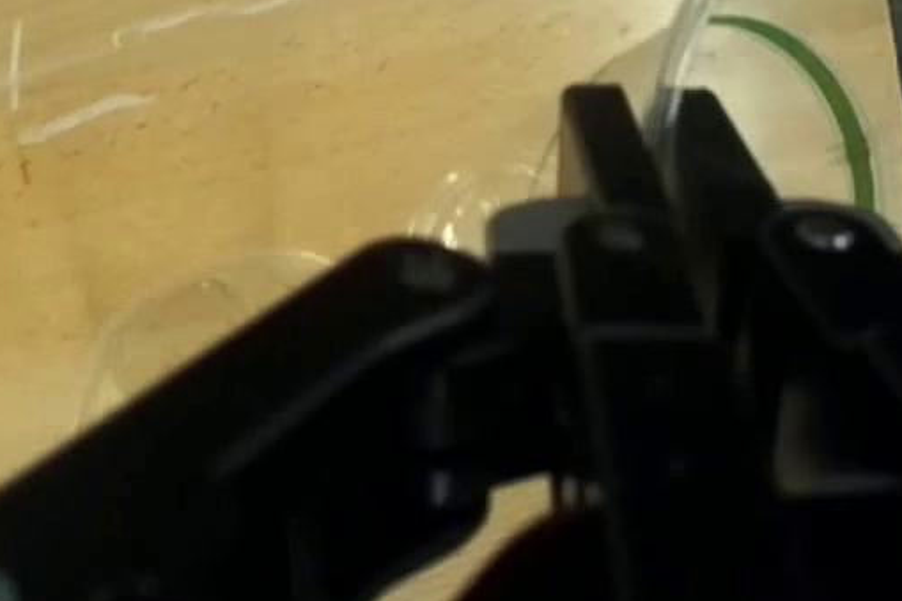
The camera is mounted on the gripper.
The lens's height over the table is 43.1 cm.
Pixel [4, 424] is 0.0 cm above the table.
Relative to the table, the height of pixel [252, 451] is 33.3 cm.
